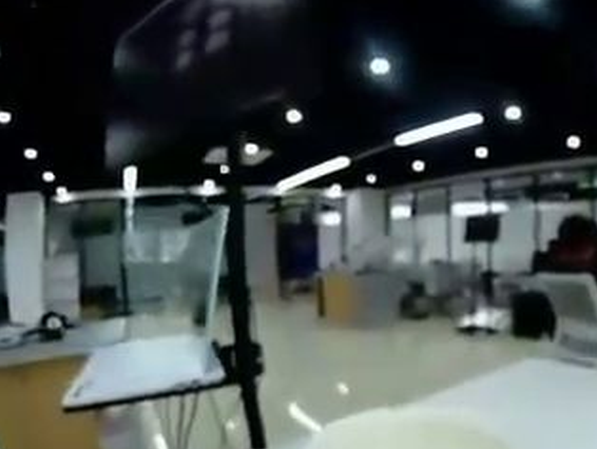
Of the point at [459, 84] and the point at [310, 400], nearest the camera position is the point at [310, 400].
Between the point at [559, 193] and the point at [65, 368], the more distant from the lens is the point at [559, 193].
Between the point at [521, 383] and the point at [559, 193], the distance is 518 cm.
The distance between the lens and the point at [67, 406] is 48 cm.
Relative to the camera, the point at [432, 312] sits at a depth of 542 cm.
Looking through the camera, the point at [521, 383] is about 78 cm away.
